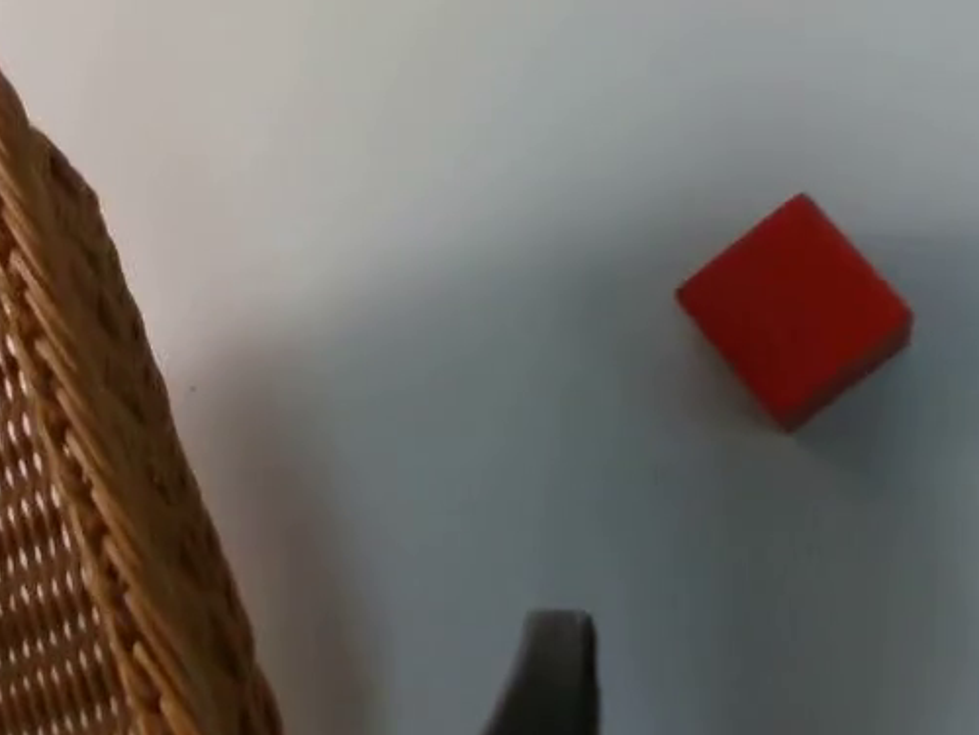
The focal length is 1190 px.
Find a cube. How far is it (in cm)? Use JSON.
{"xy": [795, 306], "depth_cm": 34.1}
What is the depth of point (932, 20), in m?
0.40
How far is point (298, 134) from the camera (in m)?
0.46
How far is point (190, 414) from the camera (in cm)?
45.4
